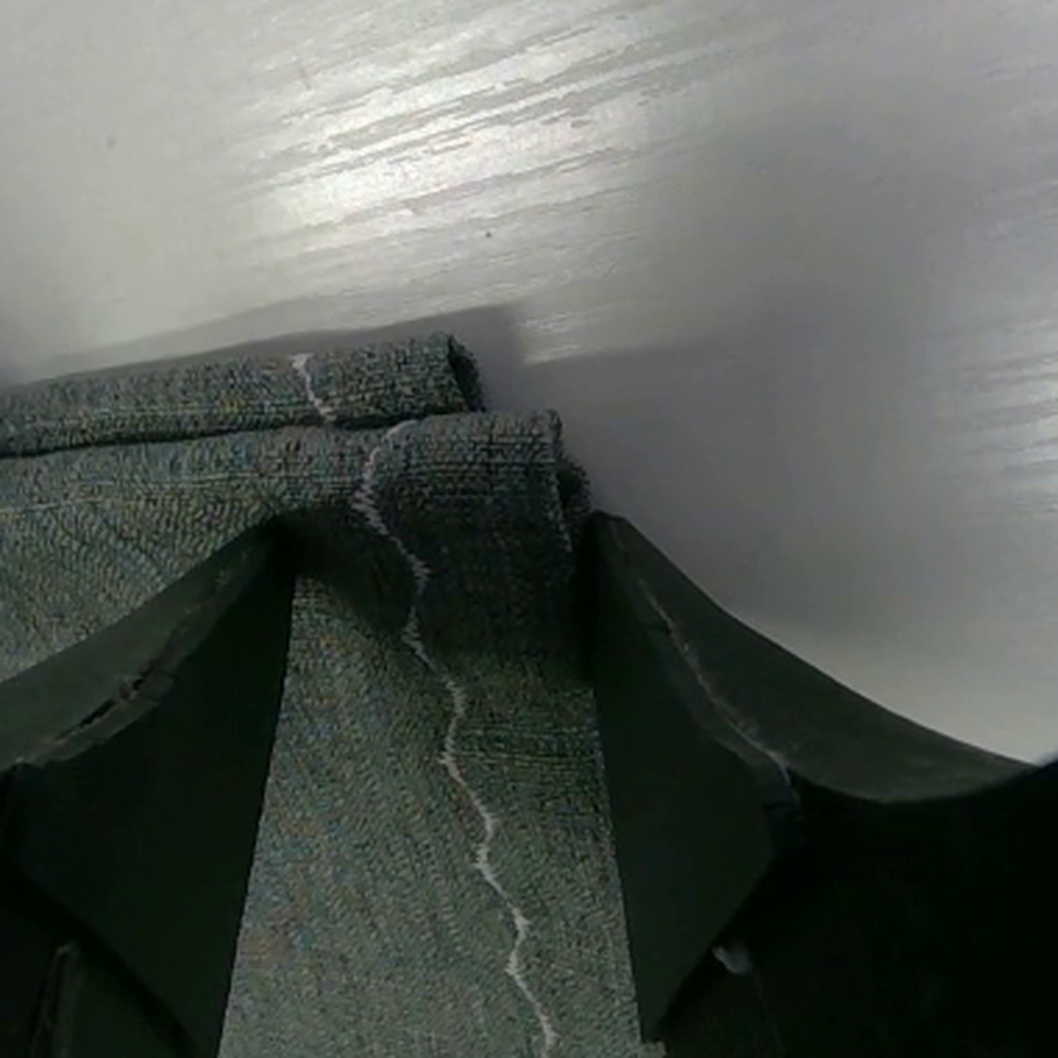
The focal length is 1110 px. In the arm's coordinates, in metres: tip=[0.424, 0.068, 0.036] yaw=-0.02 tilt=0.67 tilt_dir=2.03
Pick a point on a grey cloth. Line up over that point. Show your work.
Grey cloth: at (430, 917)
Going straight down, the gripper lands at: (437, 545)
Offset right in the image: about -0.008 m
Offset up in the image: about -0.072 m
Image right, in the arm's axes = (cos(yaw), sin(yaw)) = (cos(-0.02), sin(-0.02)) = (1.000, -0.020)
Image up, in the arm's axes = (-sin(yaw), cos(yaw)) = (0.020, 1.000)
Move = offset right * image right + offset up * image up = -0.008 * (1.000, -0.020) + (-0.072) * (0.020, 1.000) = (-0.009, -0.072) m
New position = tip + move = (0.424, 0.068) + (-0.009, -0.072) = (0.415, -0.004) m
Distance to move = sqrt((-0.009)^2 + (-0.072)^2) = 0.073 m
Already lined up (within 0.02 m)? 0.073 >= 0.02, so no
